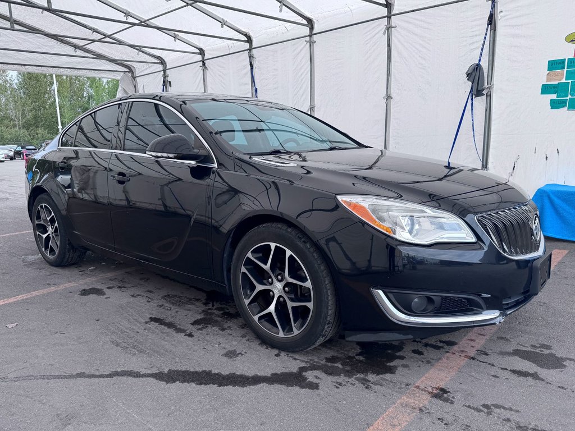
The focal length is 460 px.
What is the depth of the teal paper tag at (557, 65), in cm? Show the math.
Edges: (547, 65), (565, 63)
True span ≈ 22.4 cm
Apparent span = √((565 − 547)² + (65 − 63)²) = 18 px
Distance = focal length × true span ÷ apparent span = 460 × 22.4 ÷ 18 = 572.4 cm
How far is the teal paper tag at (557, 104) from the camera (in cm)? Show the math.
Edges: (549, 103), (567, 103)
True span ≈ 21.6 cm
Apparent span = 567 − 549 = 18 px
Distance = focal length × true span ÷ apparent span = 460 × 21.6 ÷ 18 = 552.0 cm
